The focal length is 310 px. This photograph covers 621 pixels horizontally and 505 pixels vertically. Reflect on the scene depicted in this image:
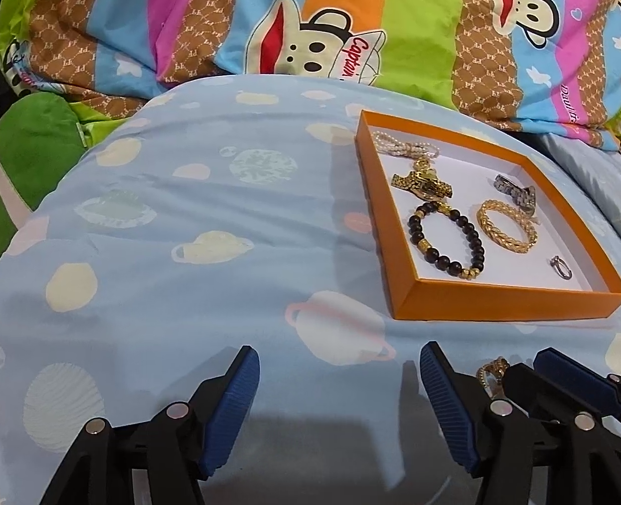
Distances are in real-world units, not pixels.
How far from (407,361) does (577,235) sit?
0.736 ft

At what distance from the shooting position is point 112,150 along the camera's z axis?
223 mm

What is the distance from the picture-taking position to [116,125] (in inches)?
15.29

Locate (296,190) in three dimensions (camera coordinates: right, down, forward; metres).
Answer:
(-0.010, -0.042, 0.207)

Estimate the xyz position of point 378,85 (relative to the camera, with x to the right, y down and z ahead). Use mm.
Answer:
(98, -258, 413)

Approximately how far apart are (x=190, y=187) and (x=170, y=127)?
0.360 ft

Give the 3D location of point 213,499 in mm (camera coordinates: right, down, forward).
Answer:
(-38, 88, 80)

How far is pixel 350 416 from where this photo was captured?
110mm

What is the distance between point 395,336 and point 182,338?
98mm

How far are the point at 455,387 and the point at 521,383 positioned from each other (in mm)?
59

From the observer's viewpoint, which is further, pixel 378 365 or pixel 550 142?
pixel 550 142

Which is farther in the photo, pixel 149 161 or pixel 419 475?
pixel 149 161

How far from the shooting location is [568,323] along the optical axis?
152 millimetres

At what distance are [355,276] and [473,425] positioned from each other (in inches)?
4.11

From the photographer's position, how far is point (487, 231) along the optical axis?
20.4 centimetres

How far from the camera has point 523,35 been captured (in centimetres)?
40.1

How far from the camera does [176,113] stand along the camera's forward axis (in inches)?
10.94

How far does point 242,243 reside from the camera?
167 mm

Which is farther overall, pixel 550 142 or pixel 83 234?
pixel 550 142

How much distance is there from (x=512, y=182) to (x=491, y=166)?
0.041 m

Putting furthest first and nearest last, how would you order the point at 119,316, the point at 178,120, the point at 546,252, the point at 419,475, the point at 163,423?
the point at 178,120 → the point at 546,252 → the point at 119,316 → the point at 419,475 → the point at 163,423

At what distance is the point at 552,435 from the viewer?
0.176 feet

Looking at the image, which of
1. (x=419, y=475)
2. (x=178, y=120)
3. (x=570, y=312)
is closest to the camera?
(x=419, y=475)
